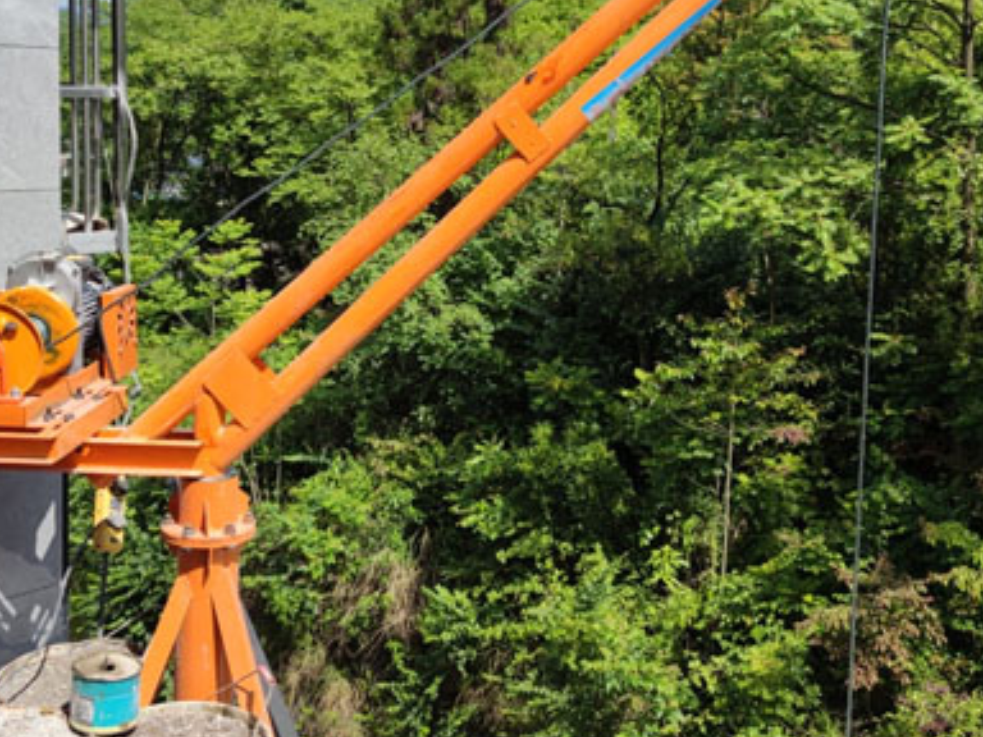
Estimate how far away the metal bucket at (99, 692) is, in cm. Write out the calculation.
Opposite edges: (104, 648), (104, 736)
Real size ~ 31.8 cm
Size in pixels = 736 - 648 = 88 px
Focal length ~ 1210 px
Depth = focal length * real size / size in pixels = 1210 * 31.8 / 88 = 437.2 cm
